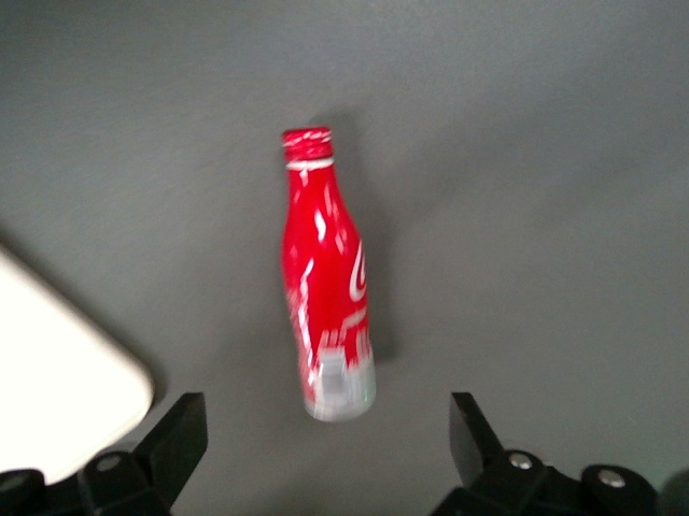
Q: Width of the bottle at pixel column 326, row 321 please.
A: 0.049m
